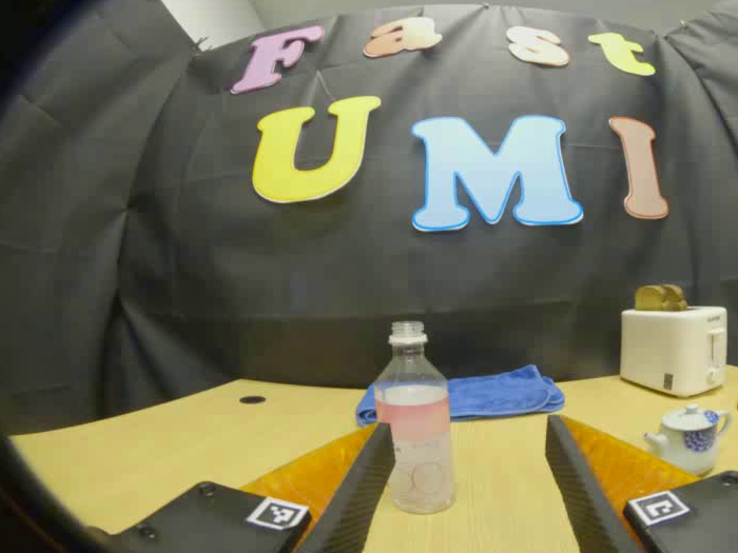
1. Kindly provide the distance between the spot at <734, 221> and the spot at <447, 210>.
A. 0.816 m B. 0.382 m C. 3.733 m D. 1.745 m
A
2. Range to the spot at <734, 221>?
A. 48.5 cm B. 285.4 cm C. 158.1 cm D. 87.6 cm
A
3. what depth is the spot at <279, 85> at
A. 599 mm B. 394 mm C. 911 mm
C
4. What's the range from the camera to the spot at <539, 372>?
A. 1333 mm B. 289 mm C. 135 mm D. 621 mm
D
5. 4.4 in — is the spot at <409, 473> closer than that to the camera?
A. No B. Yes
A
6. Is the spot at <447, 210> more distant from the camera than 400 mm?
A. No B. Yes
B
